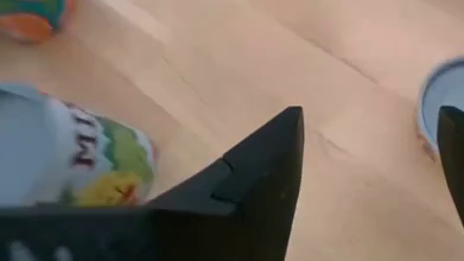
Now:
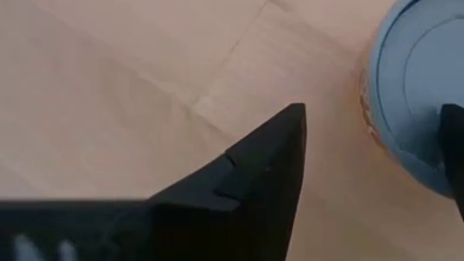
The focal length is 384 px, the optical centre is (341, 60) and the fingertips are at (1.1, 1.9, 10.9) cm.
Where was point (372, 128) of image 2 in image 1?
[423, 142]
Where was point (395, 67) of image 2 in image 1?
[433, 109]
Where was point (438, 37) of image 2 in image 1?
[455, 90]
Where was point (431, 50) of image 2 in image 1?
[452, 97]
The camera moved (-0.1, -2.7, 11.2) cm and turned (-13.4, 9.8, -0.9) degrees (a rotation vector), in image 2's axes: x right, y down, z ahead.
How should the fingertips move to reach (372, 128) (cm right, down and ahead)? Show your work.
Match in image 1: (423, 142)
Lens distortion: small
Without the rotation = (423, 142) rotated by (13.4, -9.8, 0.9) degrees = (354, 51)
Parallax in y = 51 − 128 = -77 px
Pixels from centre = 51 − 60 = -9 px
Depth = (focal length × move down − pixels from centre × move ahead) / parallax = (384 × (-2.7) − (-9) × 11.2) / (-77) = (-1036.8 − (-100.8)) / (-77) = -936 / (-77) = 12.2 cm
Right of the camera = (x − centre x) × depth / focal length = (372 − 341) × 12.2 / 384 = 1.0 cm
Down from the camera = (y − centre y) × depth / focal length = (128 − 60) × 12.2 / 384 = 2.2 cm
Offset = (right, down, depth) − fingertips = (1.0, 2.2, 12.2) − (1.1, 1.9, 10.9) = (-0.1, 0.3, 1.3) cm
Is that point where the fingertips would close? maybe
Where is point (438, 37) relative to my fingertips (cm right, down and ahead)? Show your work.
Match in image 1: (455, 90)
Lens distortion: small
Without the rotation = (455, 90) rotated by (13.4, -9.8, 0.9) degrees = (387, 1)
Parallax in x = 387 − 438 = -51 px
Pixels from centre = 387 − 341 = 46 px
Depth = (focal length × move right − pixels from centre × move ahead) / parallax = (384 × (-0.1) − 46 × 11.2) / (-51) = (-38.4 − 515.2) / (-51) = -553.6 / (-51) = 10.9 cm
Right of the camera = (x − centre x) × depth / focal length = (438 − 341) × 10.9 / 384 = 2.8 cm
Down from the camera = (y − centre y) × depth / focal length = (37 − 60) × 10.9 / 384 = -0.7 cm
Offset = (right, down, depth) − fingertips = (2.8, -0.7, 10.9) − (1.1, 1.9, 10.9) = (1.7, -2.6, 0.0) cm
Is that point where the fingertips would close? no
